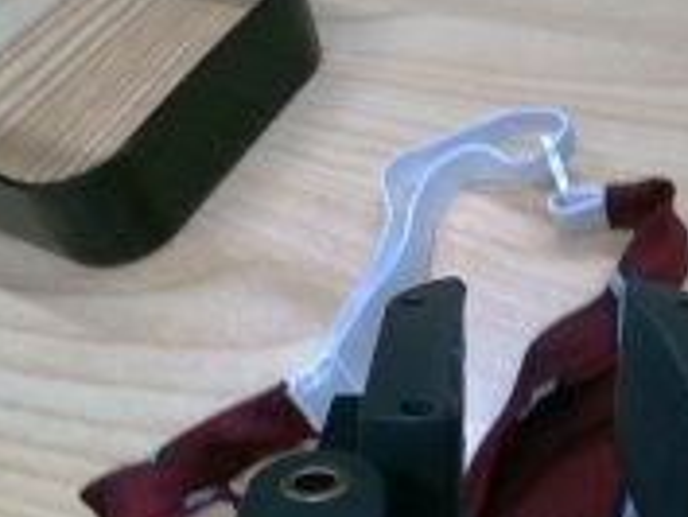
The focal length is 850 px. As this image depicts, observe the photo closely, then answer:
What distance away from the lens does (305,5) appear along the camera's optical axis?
0.235 metres

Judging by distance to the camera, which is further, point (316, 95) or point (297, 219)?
point (316, 95)

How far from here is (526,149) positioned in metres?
0.205

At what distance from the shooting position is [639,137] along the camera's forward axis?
8.03 inches

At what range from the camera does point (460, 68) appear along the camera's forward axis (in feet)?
0.768

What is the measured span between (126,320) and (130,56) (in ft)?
0.285

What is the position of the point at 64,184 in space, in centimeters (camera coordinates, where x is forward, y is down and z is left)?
(19.4, -1.5, 5.9)

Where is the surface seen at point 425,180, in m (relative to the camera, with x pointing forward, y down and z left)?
(0.197, -0.018, -0.019)

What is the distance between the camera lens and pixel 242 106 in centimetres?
22.4

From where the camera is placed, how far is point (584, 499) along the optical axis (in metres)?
0.137

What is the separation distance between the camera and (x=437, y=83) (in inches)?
9.15

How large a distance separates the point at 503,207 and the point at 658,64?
0.063m

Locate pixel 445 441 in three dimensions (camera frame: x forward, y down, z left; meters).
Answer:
(0.073, 0.016, -0.009)

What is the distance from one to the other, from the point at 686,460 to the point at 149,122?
0.153 m

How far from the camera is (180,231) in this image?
8.66 inches

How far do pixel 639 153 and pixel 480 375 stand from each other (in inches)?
2.81

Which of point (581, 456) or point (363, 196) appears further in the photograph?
point (363, 196)

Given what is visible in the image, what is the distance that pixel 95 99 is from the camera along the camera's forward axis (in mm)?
246

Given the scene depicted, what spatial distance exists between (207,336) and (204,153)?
0.048 meters

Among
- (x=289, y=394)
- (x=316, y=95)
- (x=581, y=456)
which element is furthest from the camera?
(x=316, y=95)

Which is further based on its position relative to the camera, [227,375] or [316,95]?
[316,95]

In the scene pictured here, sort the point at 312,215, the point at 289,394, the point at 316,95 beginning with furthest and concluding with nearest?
the point at 316,95 > the point at 312,215 > the point at 289,394

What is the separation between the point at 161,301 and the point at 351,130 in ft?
0.218
